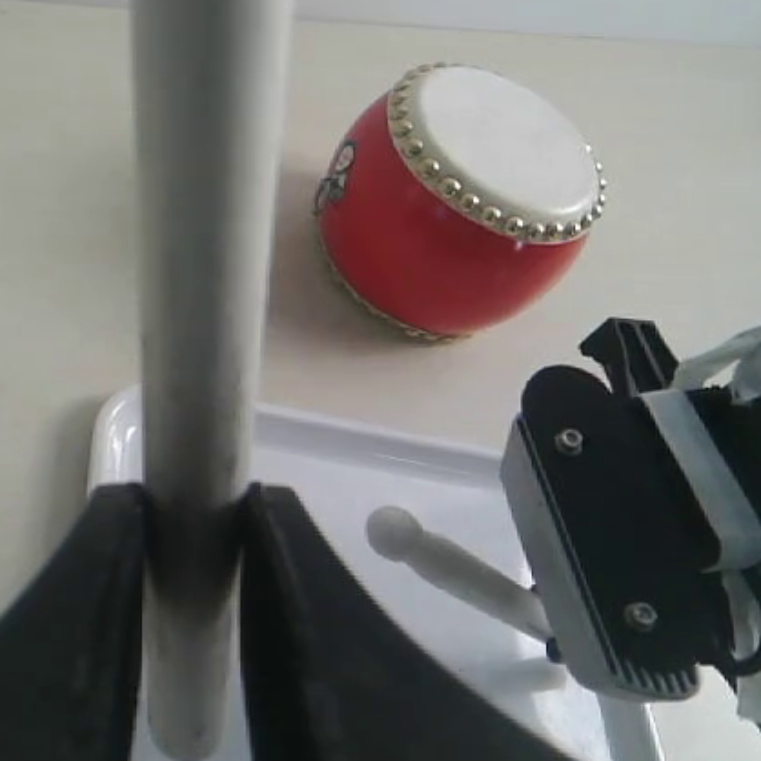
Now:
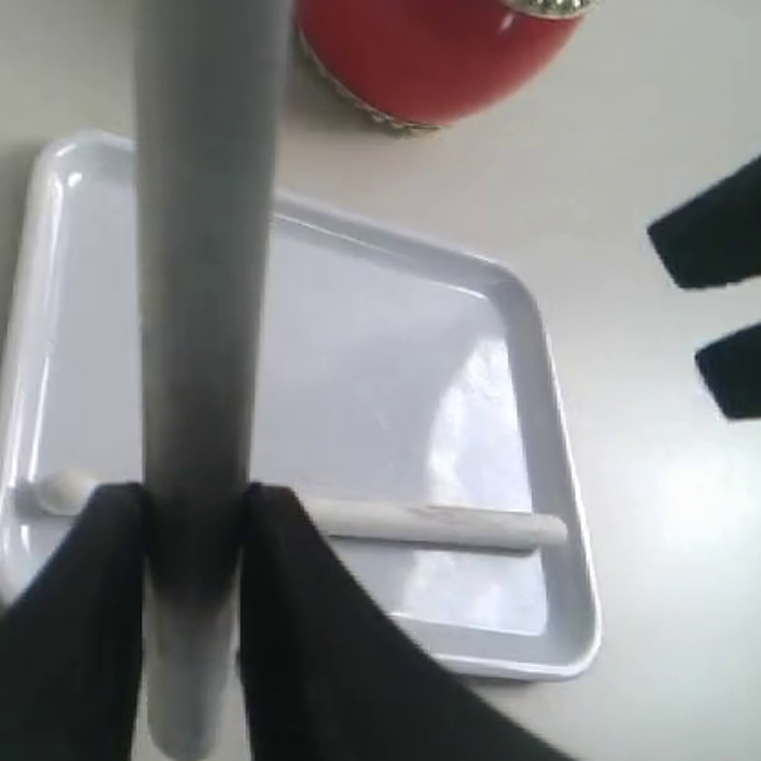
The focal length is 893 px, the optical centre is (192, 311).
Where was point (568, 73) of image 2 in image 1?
[595, 260]
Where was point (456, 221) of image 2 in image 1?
[495, 424]
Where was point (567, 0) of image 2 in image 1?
[567, 227]
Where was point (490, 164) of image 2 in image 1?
[525, 362]
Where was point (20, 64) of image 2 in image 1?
[82, 327]
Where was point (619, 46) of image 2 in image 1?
[644, 226]
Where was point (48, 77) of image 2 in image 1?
[106, 336]
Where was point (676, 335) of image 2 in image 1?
hidden
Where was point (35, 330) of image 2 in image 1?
hidden
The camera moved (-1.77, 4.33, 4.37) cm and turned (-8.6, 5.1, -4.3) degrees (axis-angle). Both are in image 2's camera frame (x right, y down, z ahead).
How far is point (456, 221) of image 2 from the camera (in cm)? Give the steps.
In image 1: (495, 424)
Lens distortion: small
Corrected for the turn = (495, 424) rotated by (8.6, -5.1, 4.3) degrees = (402, 307)
Parallax in y = 307 − 221 = 86 px
Pixels from centre = 307 − 311 = -4 px
Depth = (focal length × move down − pixels from centre × move ahead) / parallax = (893 × 4.33 − (-4) × 4.37) / 86 = (3866.69 − (-17.48)) / 86 = 3884.17 / 86 = 45.2 cm
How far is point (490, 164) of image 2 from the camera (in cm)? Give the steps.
In image 1: (525, 362)
Lens distortion: small
Corrected for the turn = (525, 362) rotated by (8.6, -5.1, 4.3) degrees = (438, 249)
Parallax in y = 249 − 164 = 85 px
Pixels from centre = 249 − 311 = -62 px
Depth = (focal length × move down − pixels from centre × move ahead) / parallax = (893 × 4.33 − (-62) × 4.37) / 85 = (3866.69 − (-270.94)) / 85 = 4137.63 / 85 = 48.7 cm
